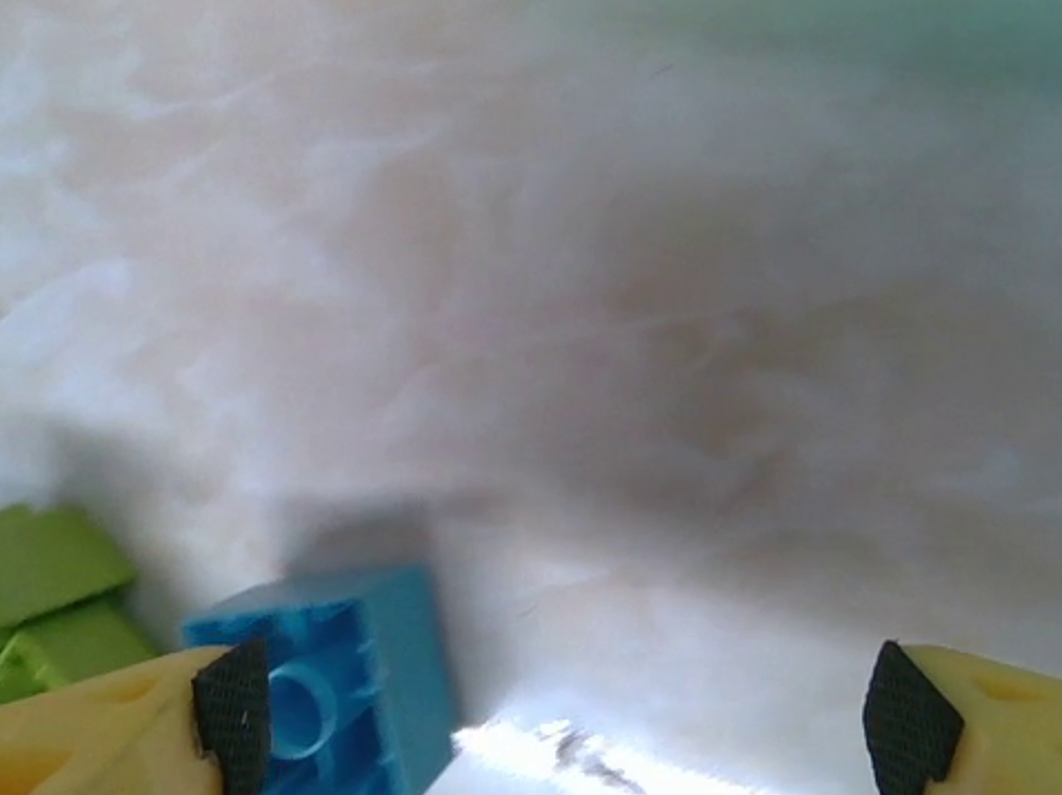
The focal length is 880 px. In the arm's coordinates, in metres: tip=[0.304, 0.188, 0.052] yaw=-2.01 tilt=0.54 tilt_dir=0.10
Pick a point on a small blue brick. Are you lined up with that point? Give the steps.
Small blue brick: at (349, 673)
Where the gripper would land: (647, 591)
Offset right in the picture ≈ -0.041 m
Offset up in the picture ≈ -0.012 m
Picture right, in the arm's axes = (cos(yaw), sin(yaw)) = (cos(-2.01), sin(-2.01)) = (-0.425, -0.905)
Picture up, in the arm's axes = (-sin(yaw), cos(yaw)) = (0.905, -0.425)
Move = offset right × picture right + offset up × picture up = -0.041 × (-0.425, -0.905) + (-0.012) × (0.905, -0.425) = (0.007, 0.042) m
Goal = tip + move = (0.304, 0.188) + (0.007, 0.042) = (0.311, 0.230) m
Distance to move = √(0.007² + 0.042²) = 0.043 m
Lined up (within 0.02 m)? 0.043 ≥ 0.02, so no
